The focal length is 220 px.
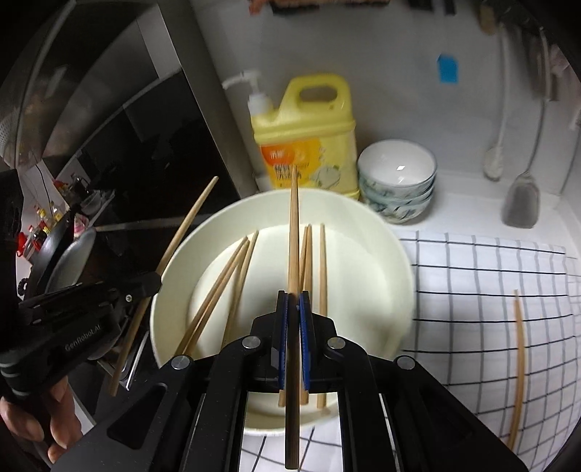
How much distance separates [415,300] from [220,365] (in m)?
0.252

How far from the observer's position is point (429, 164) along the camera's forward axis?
25.0 cm

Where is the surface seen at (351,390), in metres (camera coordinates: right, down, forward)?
(0.017, 0.041, 0.054)

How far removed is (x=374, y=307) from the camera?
0.755ft

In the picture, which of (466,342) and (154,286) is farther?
(466,342)

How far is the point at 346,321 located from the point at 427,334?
102 millimetres

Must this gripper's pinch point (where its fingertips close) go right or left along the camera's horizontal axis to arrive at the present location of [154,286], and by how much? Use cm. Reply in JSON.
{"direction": "left", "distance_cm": 11.0}

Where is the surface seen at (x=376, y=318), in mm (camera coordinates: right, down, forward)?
(92, 76, 221)

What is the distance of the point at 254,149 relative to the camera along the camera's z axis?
396mm

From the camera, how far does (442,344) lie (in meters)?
0.197

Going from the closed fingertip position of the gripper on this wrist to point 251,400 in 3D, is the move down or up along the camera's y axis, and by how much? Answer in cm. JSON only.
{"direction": "down", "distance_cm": 12.1}

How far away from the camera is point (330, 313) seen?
0.239 meters

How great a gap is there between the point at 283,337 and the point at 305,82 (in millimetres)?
279

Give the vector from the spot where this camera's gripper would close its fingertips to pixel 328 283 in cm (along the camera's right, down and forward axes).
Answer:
(4.2, 0.6, 13.5)

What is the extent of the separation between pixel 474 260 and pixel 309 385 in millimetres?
308

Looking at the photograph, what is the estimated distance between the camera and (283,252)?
0.310 metres

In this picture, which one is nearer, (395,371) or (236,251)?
(395,371)

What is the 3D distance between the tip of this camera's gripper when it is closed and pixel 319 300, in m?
0.127

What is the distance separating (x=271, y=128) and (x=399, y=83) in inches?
8.16

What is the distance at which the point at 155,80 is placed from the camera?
0.216 meters

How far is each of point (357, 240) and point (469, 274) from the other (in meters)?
0.172

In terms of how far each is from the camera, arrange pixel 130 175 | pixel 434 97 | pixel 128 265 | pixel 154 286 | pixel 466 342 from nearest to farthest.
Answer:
1. pixel 154 286
2. pixel 466 342
3. pixel 434 97
4. pixel 128 265
5. pixel 130 175

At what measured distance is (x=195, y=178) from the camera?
0.367 m

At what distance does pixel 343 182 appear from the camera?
0.315 m

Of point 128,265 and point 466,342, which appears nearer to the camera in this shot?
point 466,342

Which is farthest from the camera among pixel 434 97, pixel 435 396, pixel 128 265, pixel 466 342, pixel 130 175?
pixel 130 175

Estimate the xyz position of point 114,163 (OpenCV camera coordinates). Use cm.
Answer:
(-40.0, -18.9, 35.8)
